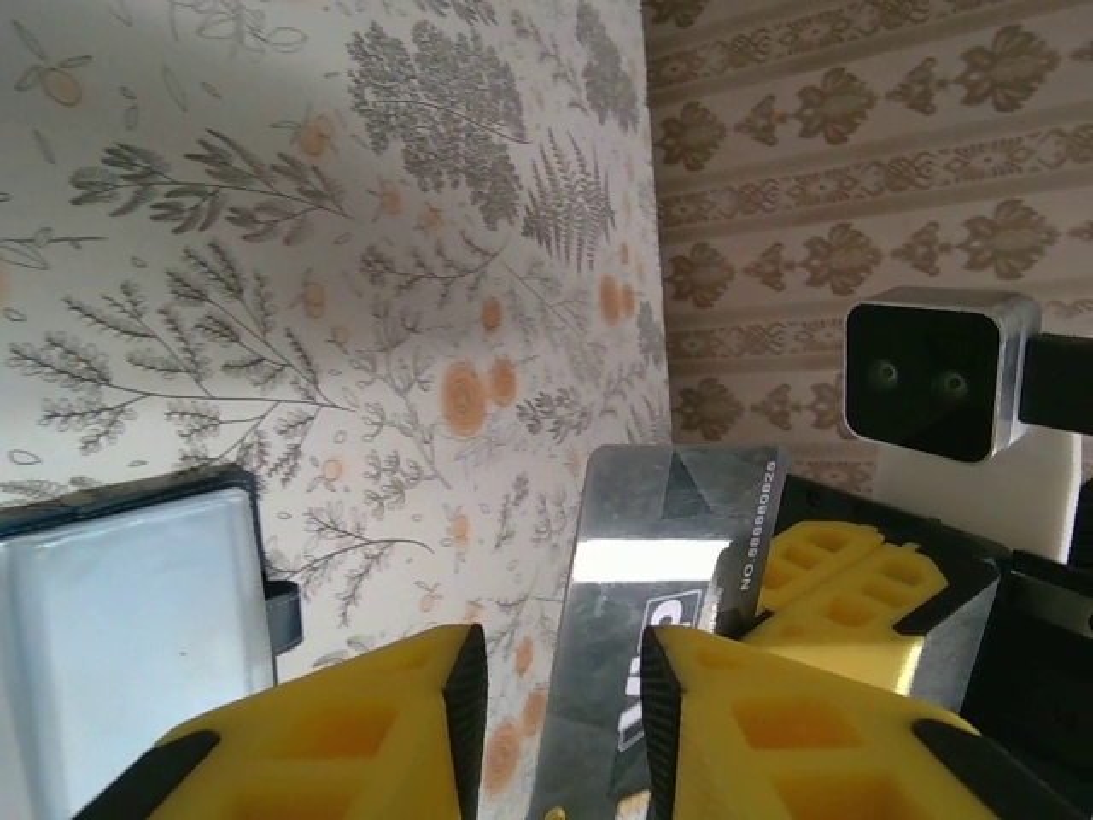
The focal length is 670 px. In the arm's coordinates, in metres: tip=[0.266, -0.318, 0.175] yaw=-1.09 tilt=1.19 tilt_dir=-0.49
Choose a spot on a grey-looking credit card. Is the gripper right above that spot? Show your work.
Grey-looking credit card: at (677, 520)
Going straight down, the gripper lands at: (13, 588)
Offset right in the image ≈ 0.028 m
Offset up in the image ≈ 0.017 m
Image right, in the arm's axes = (cos(yaw), sin(yaw)) = (cos(-1.09), sin(-1.09)) = (0.462, -0.887)
Image up, in the arm's axes = (-sin(yaw), cos(yaw)) = (0.887, 0.462)
Move = offset right × image right + offset up × image up = 0.028 × (0.462, -0.887) + 0.017 × (0.887, 0.462) = (0.028, -0.017) m
Goal = tip + move = (0.266, -0.318) + (0.028, -0.017) = (0.294, -0.335) m
Length of the move = √(0.028² + (-0.017)²) = 0.033 m
Lined up (within 0.02 m)? 0.033 ≥ 0.02, so no
